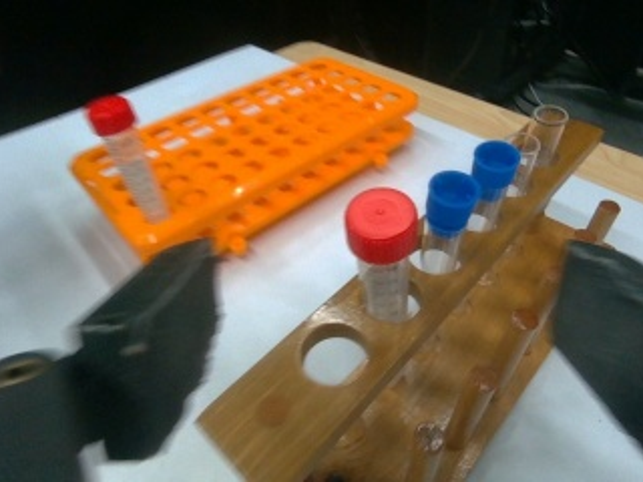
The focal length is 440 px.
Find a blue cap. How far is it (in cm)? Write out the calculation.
Pixel: (453, 187)
Opposite edges: (453, 171), (453, 235)
Apparent size = 235 − 171 = 64 px
True size ≈ 2.1 cm
Distance = focal length × true size ÷ apparent size = 440 × 2.1 ÷ 64 = 14.4 cm
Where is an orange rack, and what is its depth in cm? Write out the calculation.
Pixel: (258, 149)
Opposite edges: (112, 222), (414, 101)
Apparent size = √((414 − 112)² + (222 − 101)²) = 325 px
True size ≈ 23.3 cm
Distance = focal length × true size ÷ apparent size = 440 × 23.3 ÷ 325 = 31.5 cm
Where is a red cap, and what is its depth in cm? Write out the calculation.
Pixel: (380, 215)
Opposite edges: (381, 189), (381, 264)
Apparent size = 264 − 189 = 75 px
True size ≈ 2.2 cm
Distance = focal length × true size ÷ apparent size = 440 × 2.2 ÷ 75 = 12.9 cm
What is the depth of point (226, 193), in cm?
27.1
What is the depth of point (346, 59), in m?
0.574
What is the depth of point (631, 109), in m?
1.647
